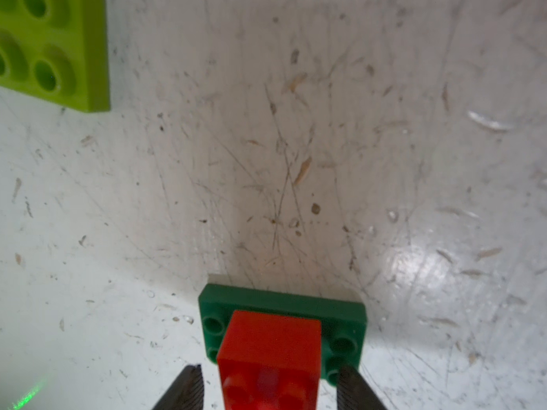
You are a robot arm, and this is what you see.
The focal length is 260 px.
Figure out whether the green brick at pixel (29, 44) lies left or right of the hand.
left
Could you estimate how far the green brick at pixel (29, 44) is from the camera? [centimeters] A rough figure will do.
7 centimeters
